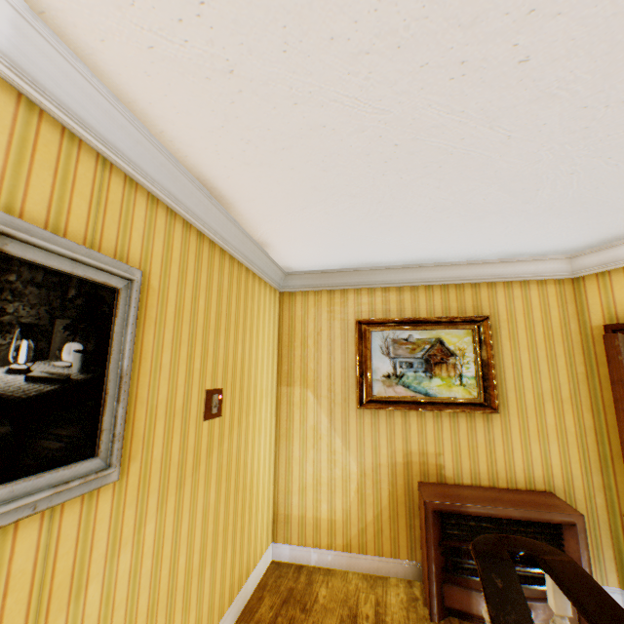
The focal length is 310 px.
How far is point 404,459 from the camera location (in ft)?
10.7

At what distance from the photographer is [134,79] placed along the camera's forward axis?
1.32 meters

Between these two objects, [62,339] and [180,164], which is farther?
[180,164]

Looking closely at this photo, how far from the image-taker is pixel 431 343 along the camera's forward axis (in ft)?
11.2

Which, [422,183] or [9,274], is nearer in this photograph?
[9,274]

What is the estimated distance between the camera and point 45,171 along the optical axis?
120 centimetres

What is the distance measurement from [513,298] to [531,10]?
2.81m

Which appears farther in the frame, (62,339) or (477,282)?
(477,282)

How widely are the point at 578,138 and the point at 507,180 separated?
396mm

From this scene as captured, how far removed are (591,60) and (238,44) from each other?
138 centimetres

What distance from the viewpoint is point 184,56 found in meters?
1.22

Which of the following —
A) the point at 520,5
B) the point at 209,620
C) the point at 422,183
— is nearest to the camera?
the point at 520,5

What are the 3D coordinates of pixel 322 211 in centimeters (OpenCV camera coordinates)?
(8, -78, 240)

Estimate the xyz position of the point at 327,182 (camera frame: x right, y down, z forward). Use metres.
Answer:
(0.10, -0.84, 2.04)

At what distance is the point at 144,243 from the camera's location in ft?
5.56

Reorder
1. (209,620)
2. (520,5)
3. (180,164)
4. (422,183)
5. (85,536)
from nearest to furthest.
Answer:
(520,5) → (85,536) → (180,164) → (422,183) → (209,620)

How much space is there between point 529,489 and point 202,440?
306 centimetres

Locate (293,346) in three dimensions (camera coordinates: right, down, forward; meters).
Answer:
(-0.22, 0.42, 3.75)

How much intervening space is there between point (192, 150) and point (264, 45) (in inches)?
29.9

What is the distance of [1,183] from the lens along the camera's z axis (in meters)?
1.06

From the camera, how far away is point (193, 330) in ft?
6.92

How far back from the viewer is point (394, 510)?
3199mm

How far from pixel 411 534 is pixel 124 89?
4.09m
